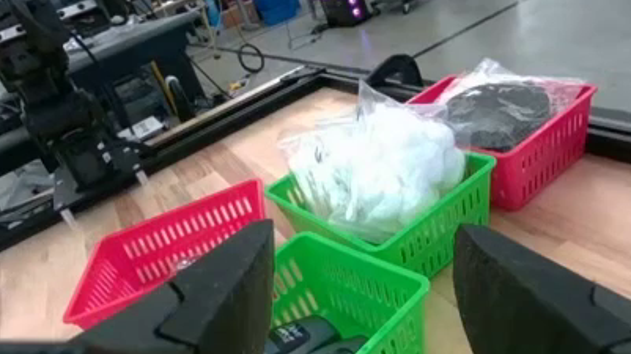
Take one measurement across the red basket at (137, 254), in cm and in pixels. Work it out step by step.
True size ≈ 16.9 cm
Opposite edges: (71, 299), (259, 181)
Apparent size = √((259 - 71)² + (299 - 181)²) = 222 px
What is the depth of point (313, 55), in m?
4.63
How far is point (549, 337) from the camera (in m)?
0.07
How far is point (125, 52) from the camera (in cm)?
117.1
